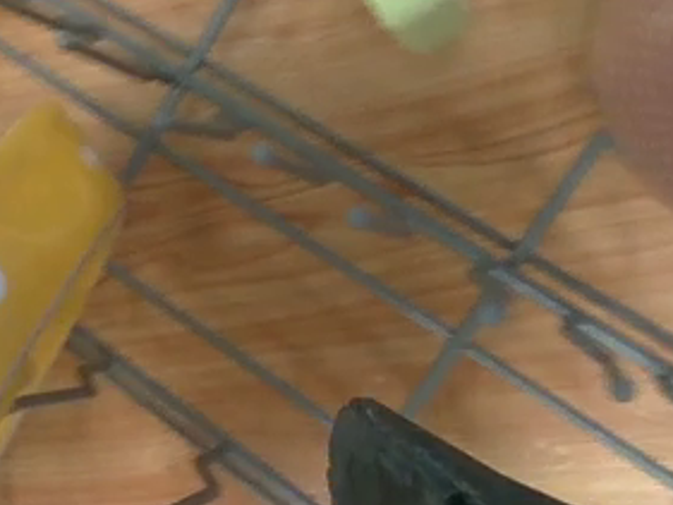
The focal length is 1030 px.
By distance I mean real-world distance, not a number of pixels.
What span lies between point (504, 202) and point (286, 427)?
97 millimetres

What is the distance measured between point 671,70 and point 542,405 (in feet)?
0.504

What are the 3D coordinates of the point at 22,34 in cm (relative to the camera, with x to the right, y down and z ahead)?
(-11.4, -8.1, 36.4)

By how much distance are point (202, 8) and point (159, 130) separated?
44mm

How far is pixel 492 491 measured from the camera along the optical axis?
109mm

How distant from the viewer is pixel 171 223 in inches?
13.72

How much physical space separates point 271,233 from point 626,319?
106 mm

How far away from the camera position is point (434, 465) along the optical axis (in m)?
0.113

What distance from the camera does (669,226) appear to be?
0.319m

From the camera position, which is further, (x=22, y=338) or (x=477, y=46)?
(x=477, y=46)

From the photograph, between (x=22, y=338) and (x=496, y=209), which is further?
(x=496, y=209)

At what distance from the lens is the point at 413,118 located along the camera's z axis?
1.100 ft

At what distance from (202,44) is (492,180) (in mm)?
103

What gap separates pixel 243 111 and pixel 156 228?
0.058m

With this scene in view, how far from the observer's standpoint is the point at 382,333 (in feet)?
1.092

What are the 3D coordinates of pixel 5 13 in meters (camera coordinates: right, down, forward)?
(-0.120, -0.089, 0.364)

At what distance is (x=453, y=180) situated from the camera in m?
0.332

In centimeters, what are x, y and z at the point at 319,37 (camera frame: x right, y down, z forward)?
(-0.7, -7.0, 34.3)

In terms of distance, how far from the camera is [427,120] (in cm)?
33.4

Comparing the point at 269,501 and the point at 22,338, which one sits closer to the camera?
the point at 22,338

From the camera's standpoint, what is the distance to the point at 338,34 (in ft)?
1.120
